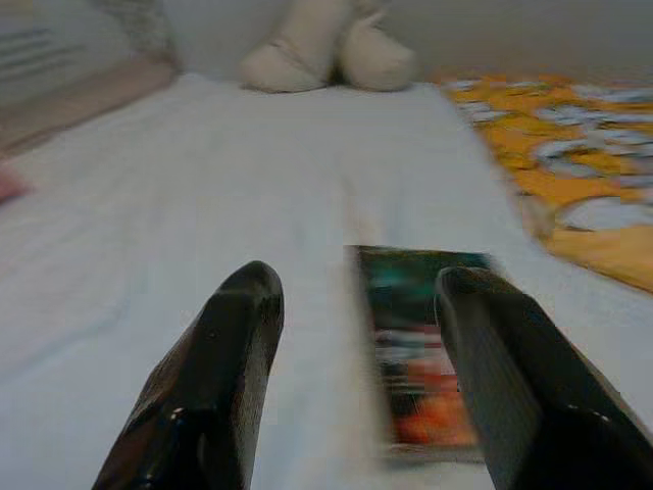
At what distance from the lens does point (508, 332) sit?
6.9 centimetres

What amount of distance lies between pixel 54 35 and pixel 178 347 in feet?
3.453

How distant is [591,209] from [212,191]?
1.563 ft

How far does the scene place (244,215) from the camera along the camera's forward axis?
506mm

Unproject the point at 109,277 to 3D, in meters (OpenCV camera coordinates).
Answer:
(-0.204, 0.032, 0.397)

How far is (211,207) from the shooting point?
52.4cm

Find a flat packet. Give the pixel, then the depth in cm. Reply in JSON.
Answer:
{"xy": [423, 348], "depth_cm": 29.7}

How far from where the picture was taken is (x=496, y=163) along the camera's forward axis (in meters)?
0.650

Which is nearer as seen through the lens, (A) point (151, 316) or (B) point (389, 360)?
(B) point (389, 360)

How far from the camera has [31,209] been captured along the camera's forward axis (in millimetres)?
513

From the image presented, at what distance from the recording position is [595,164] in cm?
62.3

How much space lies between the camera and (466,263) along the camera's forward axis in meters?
0.398

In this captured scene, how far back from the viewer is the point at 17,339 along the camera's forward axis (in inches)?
12.96

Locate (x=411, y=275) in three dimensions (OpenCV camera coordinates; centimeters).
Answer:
(7.8, 2.8, 37.1)

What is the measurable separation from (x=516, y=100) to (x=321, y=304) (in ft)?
2.836

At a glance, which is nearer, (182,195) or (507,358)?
(507,358)

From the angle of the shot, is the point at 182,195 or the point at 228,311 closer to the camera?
the point at 228,311

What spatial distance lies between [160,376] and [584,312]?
15.24 inches
